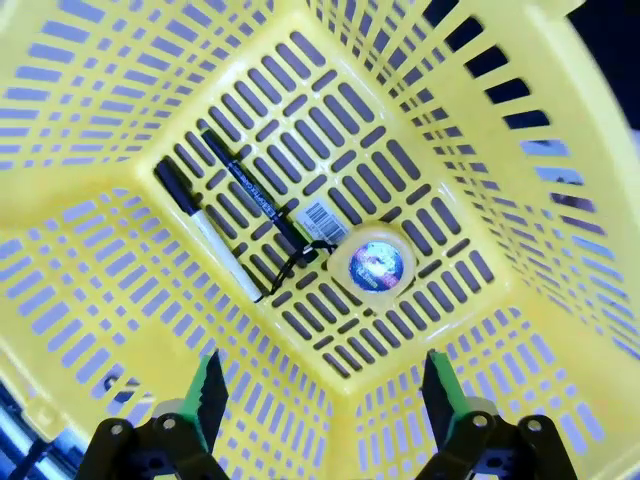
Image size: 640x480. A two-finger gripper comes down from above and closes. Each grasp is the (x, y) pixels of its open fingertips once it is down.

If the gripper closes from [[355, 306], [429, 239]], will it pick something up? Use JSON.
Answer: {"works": true}

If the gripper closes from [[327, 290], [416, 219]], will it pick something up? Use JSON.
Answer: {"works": true}

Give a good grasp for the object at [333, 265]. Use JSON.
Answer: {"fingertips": [[338, 295], [411, 218]]}

